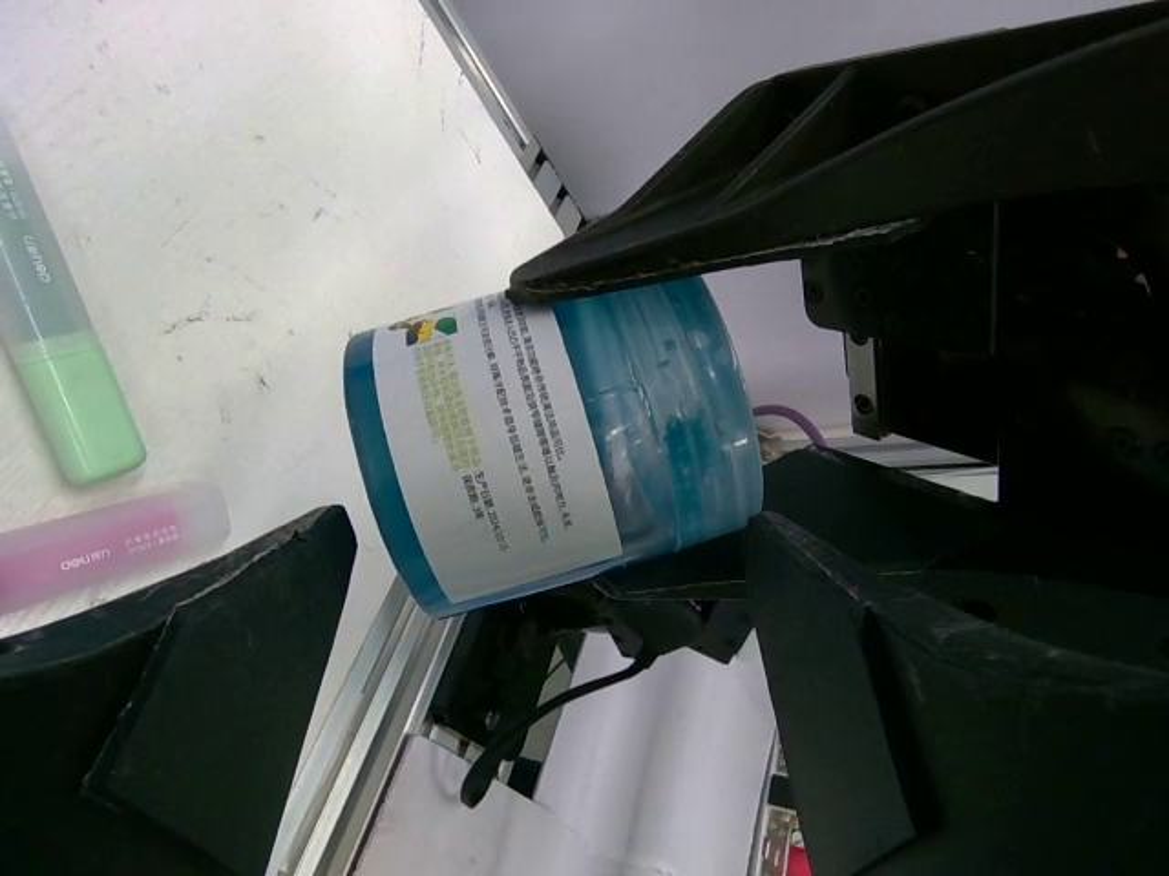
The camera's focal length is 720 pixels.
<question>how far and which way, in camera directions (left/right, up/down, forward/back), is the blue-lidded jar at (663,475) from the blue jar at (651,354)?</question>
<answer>right: 0.1 inches / down: 0.9 inches / forward: 0.1 inches</answer>
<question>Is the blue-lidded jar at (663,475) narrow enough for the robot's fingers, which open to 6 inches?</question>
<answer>yes</answer>
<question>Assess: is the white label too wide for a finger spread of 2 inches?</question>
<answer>no</answer>
